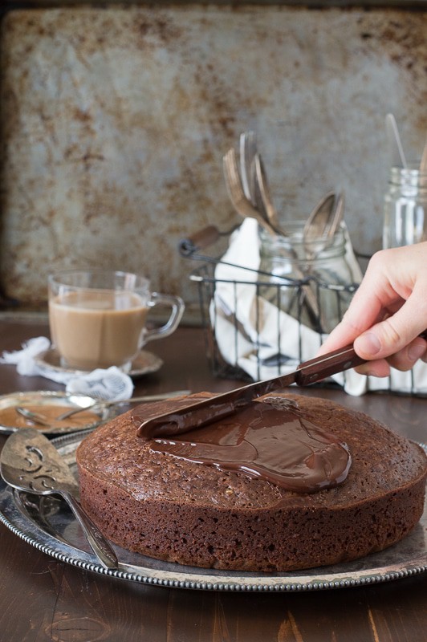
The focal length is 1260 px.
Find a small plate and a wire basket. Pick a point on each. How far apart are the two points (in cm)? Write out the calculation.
Small plate: at (137, 363), depth ~ 126.0 cm
Wire basket: at (262, 298), depth ~ 118.9 cm
Difference in the image plane ~ 13.7 cm
Depth difference = 126.0 - 118.9 = 7.1 cm
Total distance = sqrt(difference in the image plane**2 + depth difference**2) = sqrt(13.7**2 + 7.1**2) = 15.4 cm
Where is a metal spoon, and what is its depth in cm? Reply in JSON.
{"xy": [97, 404], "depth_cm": 110.4}
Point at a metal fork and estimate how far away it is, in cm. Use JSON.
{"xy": [262, 221], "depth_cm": 118.9}
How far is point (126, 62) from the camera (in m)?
1.45
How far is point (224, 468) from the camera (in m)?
0.84
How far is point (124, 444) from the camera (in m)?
0.88
